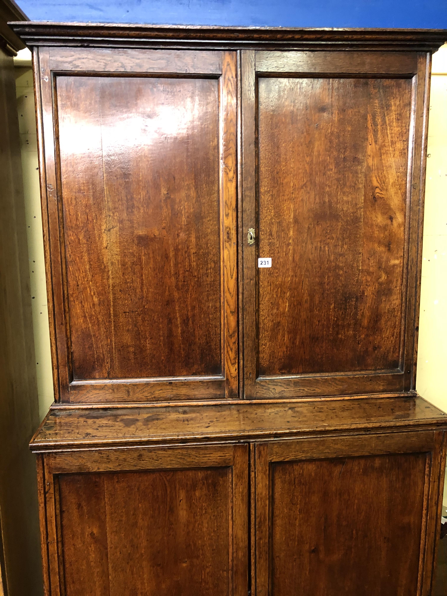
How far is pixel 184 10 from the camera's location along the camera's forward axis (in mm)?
1688

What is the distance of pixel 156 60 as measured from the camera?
1.35 meters

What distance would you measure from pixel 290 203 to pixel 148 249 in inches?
21.8

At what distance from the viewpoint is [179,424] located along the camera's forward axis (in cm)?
137

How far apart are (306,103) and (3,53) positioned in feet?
4.00

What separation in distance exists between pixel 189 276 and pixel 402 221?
84 cm

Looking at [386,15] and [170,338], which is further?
[386,15]

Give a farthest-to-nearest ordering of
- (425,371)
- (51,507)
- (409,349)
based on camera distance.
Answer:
1. (425,371)
2. (409,349)
3. (51,507)

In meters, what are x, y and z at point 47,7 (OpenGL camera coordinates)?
(-0.74, 1.22, -1.64)

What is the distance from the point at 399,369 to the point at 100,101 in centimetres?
151

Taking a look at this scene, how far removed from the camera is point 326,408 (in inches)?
58.6

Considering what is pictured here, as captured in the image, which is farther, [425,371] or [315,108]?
[425,371]

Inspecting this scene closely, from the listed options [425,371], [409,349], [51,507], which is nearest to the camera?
[51,507]

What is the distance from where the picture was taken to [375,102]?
4.69 feet

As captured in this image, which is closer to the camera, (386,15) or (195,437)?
(195,437)

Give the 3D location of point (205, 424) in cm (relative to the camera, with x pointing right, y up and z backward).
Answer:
(-6, -44, -138)

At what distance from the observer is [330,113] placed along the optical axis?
4.66 feet

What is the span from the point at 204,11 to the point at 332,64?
0.69m

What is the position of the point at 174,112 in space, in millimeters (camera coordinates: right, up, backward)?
(-175, 655, -1384)

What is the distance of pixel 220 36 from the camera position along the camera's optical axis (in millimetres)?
1321

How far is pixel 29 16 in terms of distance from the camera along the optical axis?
5.41ft

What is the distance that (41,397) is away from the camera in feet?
6.12

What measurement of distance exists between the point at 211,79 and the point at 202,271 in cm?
68
